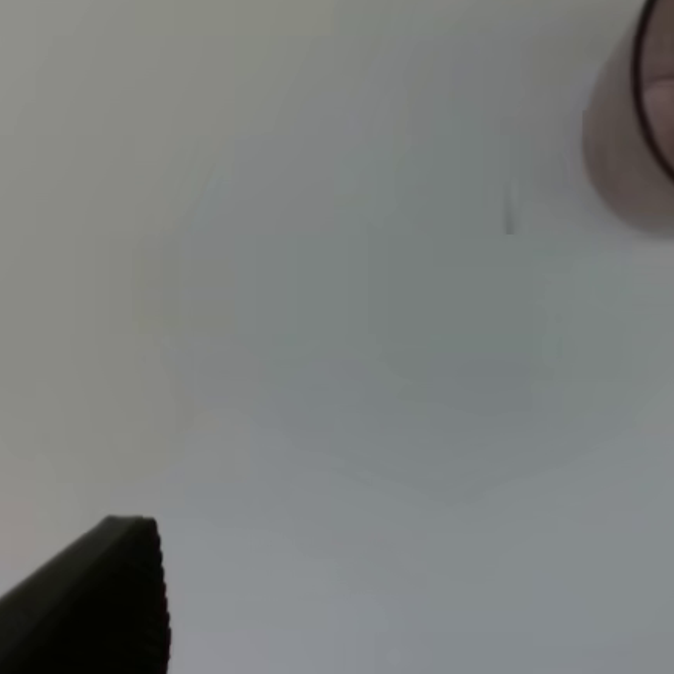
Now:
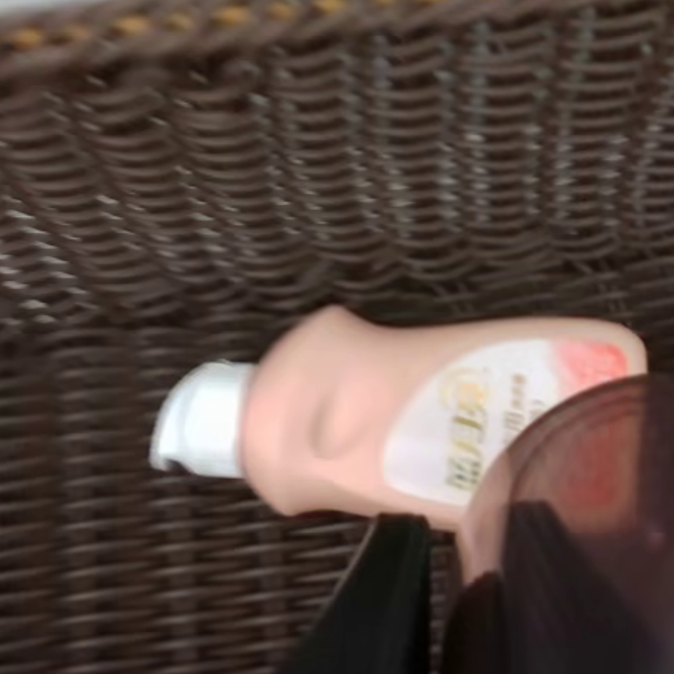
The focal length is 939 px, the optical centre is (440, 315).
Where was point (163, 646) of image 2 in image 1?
out of view
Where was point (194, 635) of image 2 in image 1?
out of view
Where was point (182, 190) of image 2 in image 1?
out of view
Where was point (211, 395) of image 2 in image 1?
out of view
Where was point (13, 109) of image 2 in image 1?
out of view
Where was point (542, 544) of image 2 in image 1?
on the gripper
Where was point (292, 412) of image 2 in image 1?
out of view
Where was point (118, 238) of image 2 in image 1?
out of view
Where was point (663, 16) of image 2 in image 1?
out of view
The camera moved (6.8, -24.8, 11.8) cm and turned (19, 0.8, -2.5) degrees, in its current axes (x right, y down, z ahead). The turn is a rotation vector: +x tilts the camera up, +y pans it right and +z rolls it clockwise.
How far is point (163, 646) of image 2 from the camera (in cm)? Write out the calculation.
Match in image 1: out of view, so can't triangulate
Depth by eye ≈ 23.6 cm
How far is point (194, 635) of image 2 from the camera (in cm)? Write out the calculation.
Match in image 1: out of view, so can't triangulate
Depth by eye ≈ 23.7 cm
